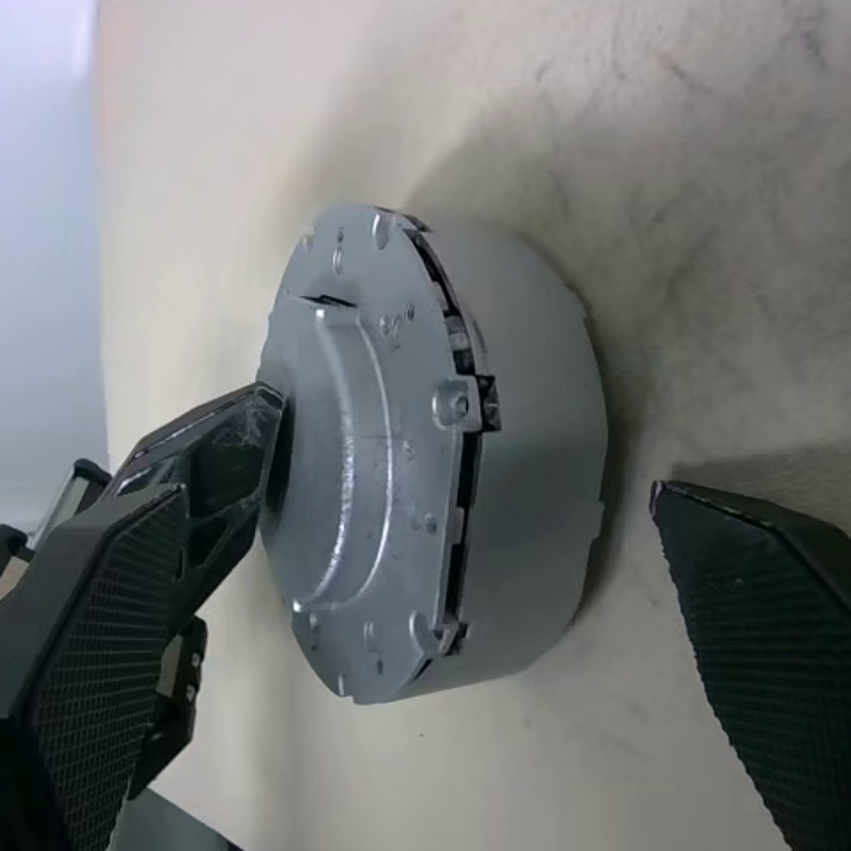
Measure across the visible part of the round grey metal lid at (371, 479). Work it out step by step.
Physical size ≈ 7.3 cm
Endpoints: (368, 206), (374, 700)
Apparent size = √((374 − 368)² + (700 − 206)²) = 494 px
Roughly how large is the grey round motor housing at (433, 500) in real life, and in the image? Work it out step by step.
Physical size ≈ 6.3 cm
Endpoints: (427, 226), (438, 688)
Apparent size = √((438 − 427)² + (688 − 226)²) = 462 px
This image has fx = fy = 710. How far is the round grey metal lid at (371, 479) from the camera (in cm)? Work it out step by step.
Distance from the camera = focal length × physical size / apparent size = 710 × 7.3 / 494 = 10.5 cm
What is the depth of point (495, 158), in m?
0.13
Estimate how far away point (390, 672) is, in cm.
9.7
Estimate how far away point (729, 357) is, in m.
0.09
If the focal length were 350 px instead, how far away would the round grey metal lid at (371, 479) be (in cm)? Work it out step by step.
Distance from the camera = focal length × physical size / apparent size = 350 × 7.3 / 494 = 5.2 cm
